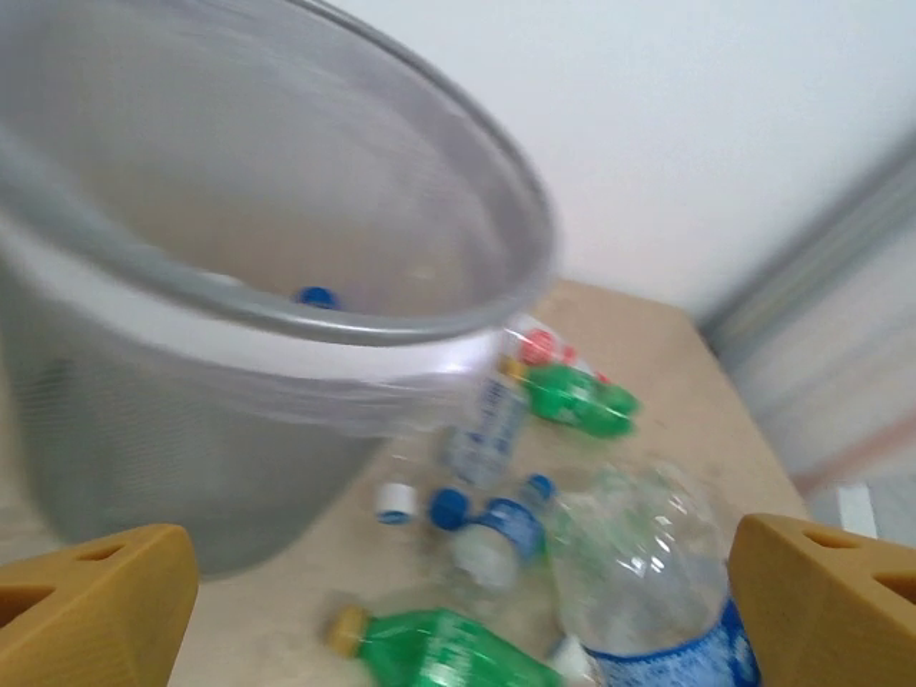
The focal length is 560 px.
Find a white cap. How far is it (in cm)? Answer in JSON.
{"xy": [395, 500], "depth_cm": 41.4}
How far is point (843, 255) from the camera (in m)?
0.817
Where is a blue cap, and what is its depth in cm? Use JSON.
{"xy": [450, 507], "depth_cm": 43.9}
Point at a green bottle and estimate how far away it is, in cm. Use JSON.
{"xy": [418, 647], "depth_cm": 36.3}
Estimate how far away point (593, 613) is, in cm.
20.2
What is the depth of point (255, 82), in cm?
34.1
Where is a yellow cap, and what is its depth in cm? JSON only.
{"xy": [348, 629], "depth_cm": 35.5}
